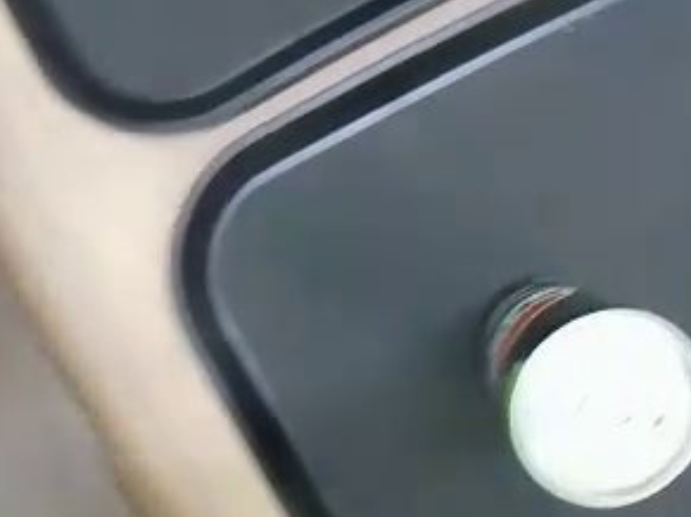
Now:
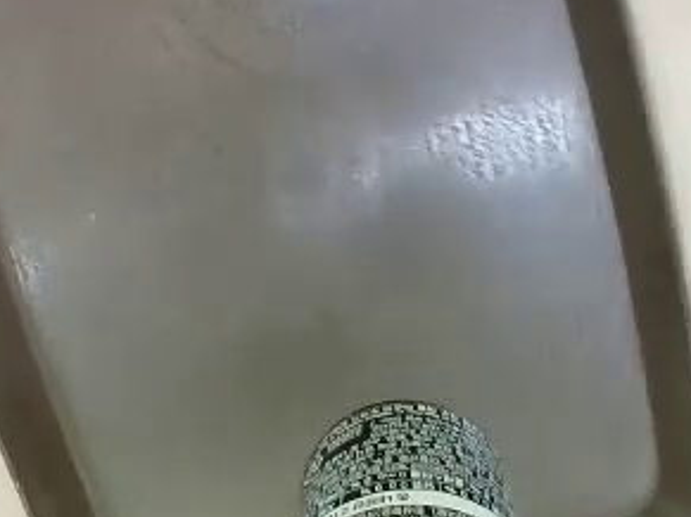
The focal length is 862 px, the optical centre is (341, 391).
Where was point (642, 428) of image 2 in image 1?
[119, 516]
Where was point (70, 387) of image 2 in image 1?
out of view
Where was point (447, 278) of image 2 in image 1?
out of view
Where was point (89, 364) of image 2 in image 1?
out of view
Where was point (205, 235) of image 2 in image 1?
out of view
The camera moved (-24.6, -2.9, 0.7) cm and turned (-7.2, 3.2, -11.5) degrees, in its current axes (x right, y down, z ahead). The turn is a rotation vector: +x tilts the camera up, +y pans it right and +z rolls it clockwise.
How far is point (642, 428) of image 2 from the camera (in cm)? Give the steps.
Same point in image 1: (119, 516)
Lens distortion: too large to triangulate
Depth ≈ 34.7 cm
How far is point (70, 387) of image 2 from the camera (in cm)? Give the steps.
Same point in image 1: out of view, so can't triangulate
Depth ≈ 36.4 cm
